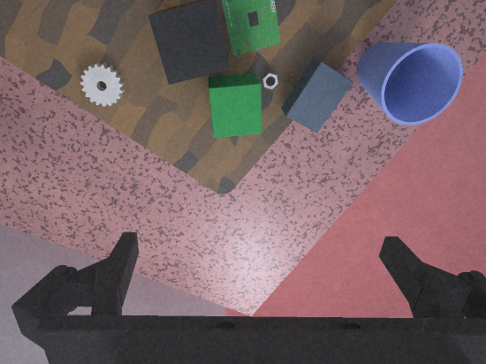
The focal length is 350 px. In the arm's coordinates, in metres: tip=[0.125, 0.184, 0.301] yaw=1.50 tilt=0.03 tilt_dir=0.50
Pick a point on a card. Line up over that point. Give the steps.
Card: pixel (251, 21)
Spot straight below the gripper: (229, 91)
Gap right in the picture ≈ 0.023 m
Gap up in the picture ≈ 0.062 m
Picture right, in the arm's axes = (cos(yaw), sin(yaw)) = (cos(1.50), sin(1.50)) = (0.071, 0.997)
Picture up, in the arm's axes = (-sin(yaw), cos(yaw)) = (-0.997, 0.071)
Move = gap right · picture right + gap up · picture up = 0.023 · (0.071, 0.997) + 0.062 · (-0.997, 0.071) = (-0.060, 0.027) m
New position = tip + move = (0.125, 0.184) + (-0.060, 0.027) = (0.065, 0.211) m
Distance to move = √((-0.060)² + 0.027²) = 0.066 m
Lined up to begin with (within 0.02 m)? 0.066 ≥ 0.02, so no
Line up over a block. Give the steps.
Block: pixel (235, 104)
Spot straight below the gripper: (229, 91)
Gap right in the picture ≈ 0.007 m
Gap up in the picture ≈ -0.013 m
Picture right, in the arm's axes = (cos(yaw), sin(yaw)) = (cos(1.50), sin(1.50)) = (0.071, 0.997)
Picture up, in the arm's axes = (-sin(yaw), cos(yaw)) = (-0.997, 0.071)
Move = gap right · picture right + gap up · picture up = 0.007 · (0.071, 0.997) + (-0.013) · (-0.997, 0.071) = (0.013, 0.006) m
New position = tip + move = (0.125, 0.184) + (0.013, 0.006) = (0.138, 0.190) m
Distance to move = √(0.013² + 0.006²) = 0.014 m
Lined up to begin with (within 0.02 m)? 0.014 < 0.02, so yes
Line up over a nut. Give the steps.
Nut: pixel (271, 84)
Spot straight below the gripper: (229, 91)
Gap right in the picture ≈ 0.051 m
Gap up in the picture ≈ -0.002 m
Picture right, in the arm's axes = (cos(yaw), sin(yaw)) = (cos(1.50), sin(1.50)) = (0.071, 0.997)
Picture up, in the arm's axes = (-sin(yaw), cos(yaw)) = (-0.997, 0.071)
Move = gap right · picture right + gap up · picture up = 0.051 · (0.071, 0.997) + (-0.002) · (-0.997, 0.071) = (0.006, 0.051) m
New position = tip + move = (0.125, 0.184) + (0.006, 0.051) = (0.131, 0.235) m
Distance to move = √(0.006² + 0.051²) = 0.051 m
Lined up to begin with (within 0.02 m)? 0.051 ≥ 0.02, so no
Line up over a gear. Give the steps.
Gear: pixel (108, 78)
Spot straight below the gripper: (229, 91)
Gap right in the picture ≈ -0.134 m
Gap up in the picture ≈ 0.000 m
Picture right, in the arm's axes = (cos(yaw), sin(yaw)) = (cos(1.50), sin(1.50)) = (0.071, 0.997)
Picture up, in the arm's axes = (-sin(yaw), cos(yaw)) = (-0.997, 0.071)
Move = gap right · picture right + gap up · picture up = -0.134 · (0.071, 0.997) + 0.000 · (-0.997, 0.071) = (-0.010, -0.134) m
New position = tip + move = (0.125, 0.184) + (-0.010, -0.134) = (0.115, 0.050) m
Distance to move = √((-0.010)² + (-0.134)²) = 0.134 m
Lined up to begin with (within 0.02 m)? 0.134 ≥ 0.02, so no
